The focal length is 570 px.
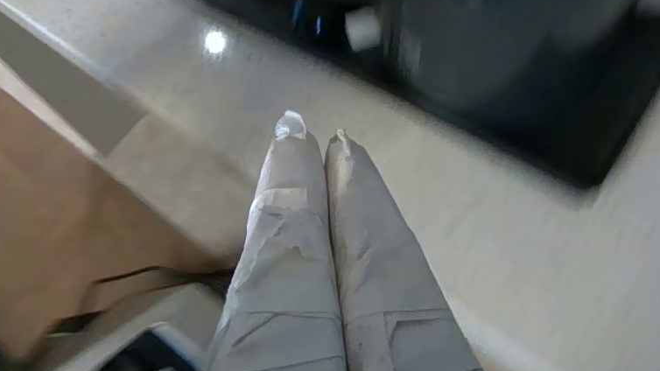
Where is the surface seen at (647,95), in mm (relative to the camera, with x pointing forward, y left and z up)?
(338, -179, 51)

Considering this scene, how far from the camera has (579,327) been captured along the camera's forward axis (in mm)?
296

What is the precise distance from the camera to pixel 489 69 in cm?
29.6

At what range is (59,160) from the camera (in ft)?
4.348

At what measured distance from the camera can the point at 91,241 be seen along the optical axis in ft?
4.071

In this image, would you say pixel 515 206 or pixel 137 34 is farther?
pixel 137 34

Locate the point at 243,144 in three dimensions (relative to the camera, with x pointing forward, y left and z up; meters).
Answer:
(0.363, 0.057, 0.026)

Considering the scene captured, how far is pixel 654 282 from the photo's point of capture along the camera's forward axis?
30.1 centimetres

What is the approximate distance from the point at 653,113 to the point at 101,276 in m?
1.139

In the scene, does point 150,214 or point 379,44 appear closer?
point 379,44

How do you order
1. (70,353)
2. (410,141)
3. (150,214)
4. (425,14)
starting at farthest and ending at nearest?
(150,214), (70,353), (410,141), (425,14)

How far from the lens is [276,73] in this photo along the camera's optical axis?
0.381 m

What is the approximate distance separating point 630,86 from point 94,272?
1.149m

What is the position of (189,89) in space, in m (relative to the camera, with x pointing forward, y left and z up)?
(0.386, 0.098, 0.067)

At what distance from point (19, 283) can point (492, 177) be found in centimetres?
121.9

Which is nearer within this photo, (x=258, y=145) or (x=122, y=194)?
(x=258, y=145)

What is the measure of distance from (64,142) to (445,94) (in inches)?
49.35

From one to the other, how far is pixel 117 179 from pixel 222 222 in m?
0.301

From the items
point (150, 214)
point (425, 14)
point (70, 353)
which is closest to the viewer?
point (425, 14)

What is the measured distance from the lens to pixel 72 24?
420 millimetres

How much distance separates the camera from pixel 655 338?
0.291 m

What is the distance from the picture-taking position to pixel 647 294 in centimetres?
29.9

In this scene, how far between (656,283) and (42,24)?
0.447 m
